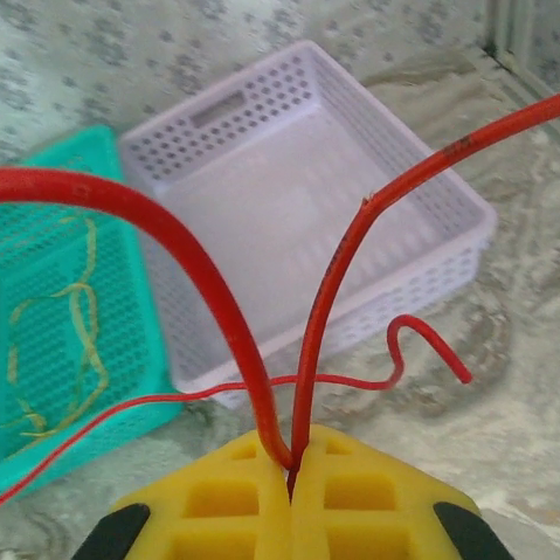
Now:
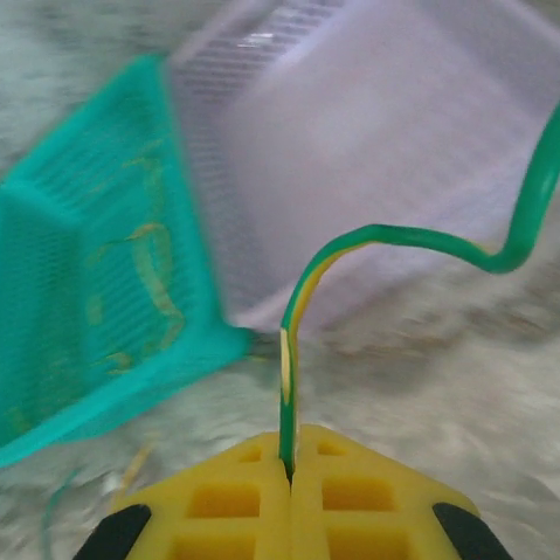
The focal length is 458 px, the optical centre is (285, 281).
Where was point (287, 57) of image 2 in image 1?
[230, 149]
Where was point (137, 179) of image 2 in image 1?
[68, 239]
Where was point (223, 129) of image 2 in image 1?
[164, 203]
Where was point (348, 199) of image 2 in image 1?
[281, 281]
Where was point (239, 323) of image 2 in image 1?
[181, 388]
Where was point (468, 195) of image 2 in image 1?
[389, 290]
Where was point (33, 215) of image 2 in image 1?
out of view
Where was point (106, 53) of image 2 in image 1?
[59, 118]
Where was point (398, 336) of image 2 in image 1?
[321, 408]
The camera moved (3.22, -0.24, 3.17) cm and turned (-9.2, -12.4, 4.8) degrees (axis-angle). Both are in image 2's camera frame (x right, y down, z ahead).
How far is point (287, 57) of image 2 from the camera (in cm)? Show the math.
In image 1: (230, 149)
Lens distortion: small
Corrected for the turn = (230, 149) rotated by (9.2, 12.4, -4.8) degrees = (315, 67)
Disparity in x = 315 - 287 = 28 px
Pixels from centre = 315 - 285 = 30 px
Depth = (focal length × move right - pixels from centre × move ahead) / disparity = (458 × 3.22 - 30 × 3.17) / 28 = (1474.76 - 95.1) / 28 = 1379.66 / 28 = 49.3 cm
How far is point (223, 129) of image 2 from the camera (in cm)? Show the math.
In image 1: (164, 203)
Lens distortion: small
Corrected for the turn = (164, 203) rotated by (9.2, 12.4, -4.8) degrees = (254, 135)
Disparity in x = 254 - 223 = 31 px
Pixels from centre = 254 - 285 = -31 px
Depth = (focal length × move right - pixels from centre × move ahead) / disparity = (458 × 3.22 - (-31) × 3.17) / 31 = (1474.76 - (-98.27)) / 31 = 1573.03 / 31 = 50.7 cm
